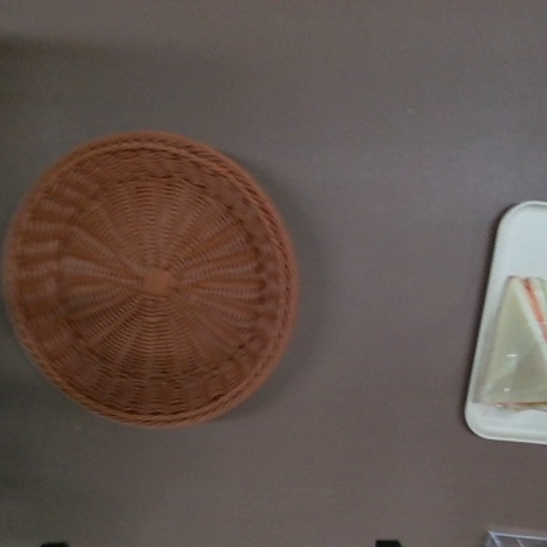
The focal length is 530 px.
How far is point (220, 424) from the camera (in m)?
0.612
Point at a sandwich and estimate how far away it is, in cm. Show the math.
Position in the image: (531, 371)
Endpoints: (532, 408), (542, 279)
Apparent span = √((542 − 532)² + (408 − 279)²) = 129 px
True span ≈ 14.4 cm
Distance = focal length × true span ÷ apparent span = 530 × 14.4 ÷ 129 = 59.2 cm
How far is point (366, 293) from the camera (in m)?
0.580
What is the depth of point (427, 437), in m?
0.613
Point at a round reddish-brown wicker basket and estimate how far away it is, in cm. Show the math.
Position in the image: (152, 287)
Endpoints: (27, 196), (276, 362)
Apparent span = √((276 − 27)² + (362 − 196)²) = 299 px
True span ≈ 29.1 cm
Distance = focal length × true span ÷ apparent span = 530 × 29.1 ÷ 299 = 51.6 cm
